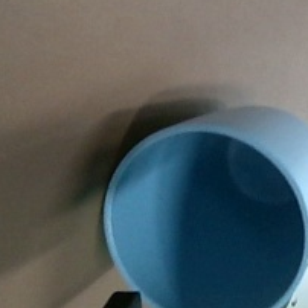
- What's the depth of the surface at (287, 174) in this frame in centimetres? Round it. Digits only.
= 19
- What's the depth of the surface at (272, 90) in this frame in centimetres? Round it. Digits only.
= 36
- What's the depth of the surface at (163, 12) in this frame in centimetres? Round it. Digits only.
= 20
